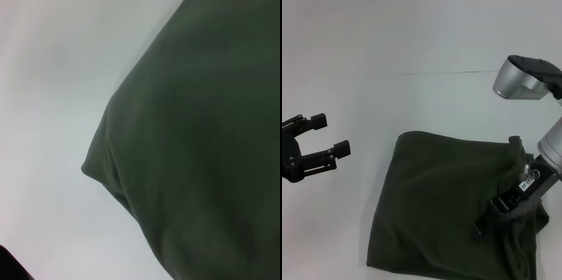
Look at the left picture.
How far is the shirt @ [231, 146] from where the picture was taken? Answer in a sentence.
The depth is 25cm.
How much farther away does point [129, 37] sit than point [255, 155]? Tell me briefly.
Approximately 6cm.
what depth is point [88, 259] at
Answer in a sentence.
I'd estimate 32cm.
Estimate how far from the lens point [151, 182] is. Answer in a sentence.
I'd estimate 28cm.
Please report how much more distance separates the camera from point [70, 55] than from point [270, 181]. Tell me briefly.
by 11cm
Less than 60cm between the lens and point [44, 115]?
Yes.
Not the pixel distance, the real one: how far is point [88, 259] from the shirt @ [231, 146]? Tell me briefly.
About 17cm apart.
